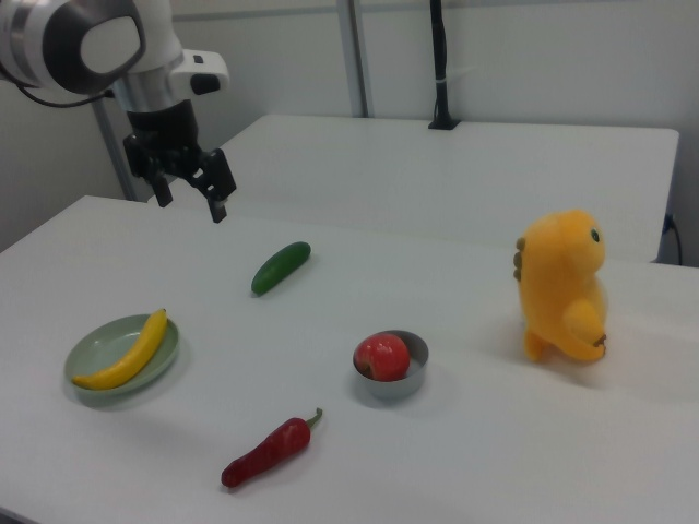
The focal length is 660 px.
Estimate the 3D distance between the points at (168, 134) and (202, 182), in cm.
7.7
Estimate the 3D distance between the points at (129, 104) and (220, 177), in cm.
13.2
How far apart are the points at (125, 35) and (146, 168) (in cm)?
25.5
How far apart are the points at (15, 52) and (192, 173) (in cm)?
24.7
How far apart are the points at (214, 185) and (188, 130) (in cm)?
7.1
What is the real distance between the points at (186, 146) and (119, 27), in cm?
17.7
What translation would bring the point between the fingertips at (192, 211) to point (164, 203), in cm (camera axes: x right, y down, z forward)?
-4.1, -1.1, 1.1
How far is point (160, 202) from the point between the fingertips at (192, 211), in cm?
4.7
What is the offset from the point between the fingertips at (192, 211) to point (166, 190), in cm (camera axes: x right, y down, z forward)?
-3.7, -2.9, 0.8
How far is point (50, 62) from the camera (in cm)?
61.2
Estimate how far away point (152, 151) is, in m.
0.78
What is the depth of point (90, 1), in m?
0.62
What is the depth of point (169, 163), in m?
0.81
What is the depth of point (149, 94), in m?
0.73
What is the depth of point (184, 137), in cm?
78.3
